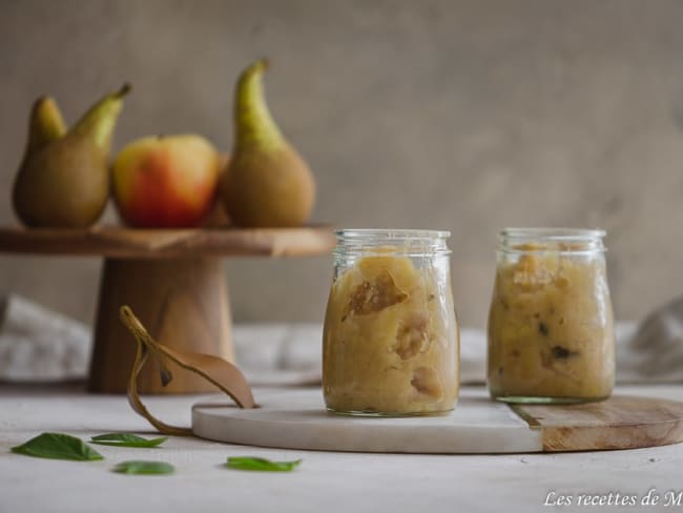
Prompt: real length of the green pear located at [263, 165]?
A: 8 cm
B: 12 cm
Response: B: 12 cm

Prompt: Give your best guess for how wide the green pear located at [263, 165] is.
A: 6 cm
B: 3 cm
C: 12 cm
Response: A: 6 cm

Prompt: how wide would u say the red and yellow apple located at [166, 181] is
A: 5 cm
B: 3 cm
C: 8 cm
Response: C: 8 cm

